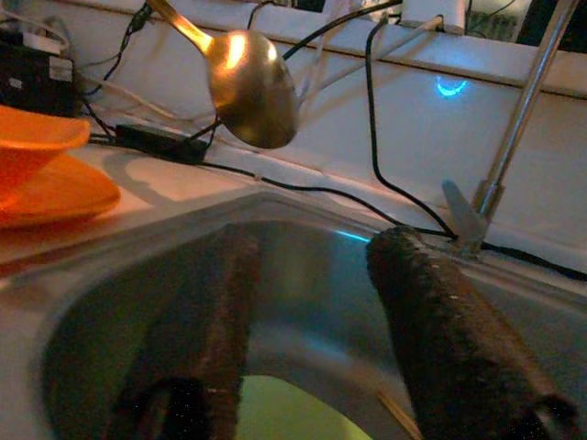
Operator: What depth does the camera see the spot at x=260, y=209 at?
(A) 435 mm
(B) 886 mm
Robot: (A) 435 mm
Operator: What depth does the camera see the spot at x=510, y=149 at?
(A) 584 mm
(B) 265 mm
(C) 393 mm
(D) 178 mm
Robot: (C) 393 mm
Operator: What depth does the camera see the spot at x=270, y=214 at?
(A) 602 mm
(B) 429 mm
Robot: (B) 429 mm
